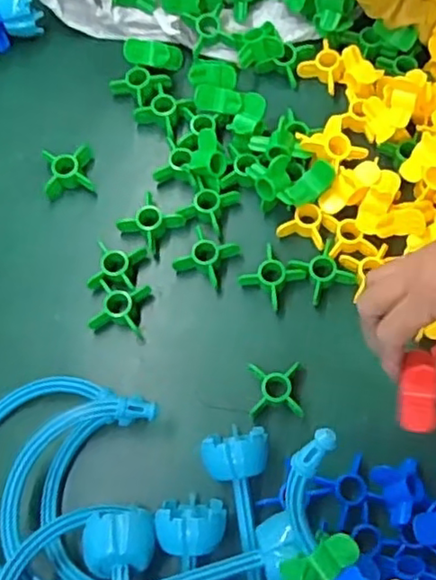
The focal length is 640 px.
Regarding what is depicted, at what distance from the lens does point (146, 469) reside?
0.499 metres

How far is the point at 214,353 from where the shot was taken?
0.524 meters

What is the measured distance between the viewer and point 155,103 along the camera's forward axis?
0.573m

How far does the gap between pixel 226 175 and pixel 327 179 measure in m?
0.088

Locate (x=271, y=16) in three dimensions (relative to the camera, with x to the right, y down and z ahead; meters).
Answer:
(0.053, -0.256, 0.601)

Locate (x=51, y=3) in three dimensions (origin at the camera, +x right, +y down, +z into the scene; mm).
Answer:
(-145, -258, 600)

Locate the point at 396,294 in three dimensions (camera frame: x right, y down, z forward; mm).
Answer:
(112, 3, 386)

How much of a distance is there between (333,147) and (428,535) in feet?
1.010

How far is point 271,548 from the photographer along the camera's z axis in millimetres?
425

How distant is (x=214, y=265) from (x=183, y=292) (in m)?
0.037

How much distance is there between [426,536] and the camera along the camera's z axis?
42.4 centimetres

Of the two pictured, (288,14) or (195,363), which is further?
(288,14)

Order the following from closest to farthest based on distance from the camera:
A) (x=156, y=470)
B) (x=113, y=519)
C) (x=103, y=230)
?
1. (x=113, y=519)
2. (x=156, y=470)
3. (x=103, y=230)

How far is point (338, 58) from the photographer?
1.891 ft

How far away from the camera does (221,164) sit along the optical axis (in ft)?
1.798

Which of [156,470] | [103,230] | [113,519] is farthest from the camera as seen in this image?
[103,230]

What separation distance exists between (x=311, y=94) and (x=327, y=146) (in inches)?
3.64

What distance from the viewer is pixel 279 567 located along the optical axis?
1.361ft

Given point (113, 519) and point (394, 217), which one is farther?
point (394, 217)

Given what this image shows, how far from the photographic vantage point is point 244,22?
60.1cm

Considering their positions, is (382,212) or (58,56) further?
(58,56)

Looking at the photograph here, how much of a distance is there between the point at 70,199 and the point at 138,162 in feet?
0.218

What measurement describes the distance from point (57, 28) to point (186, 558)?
474mm
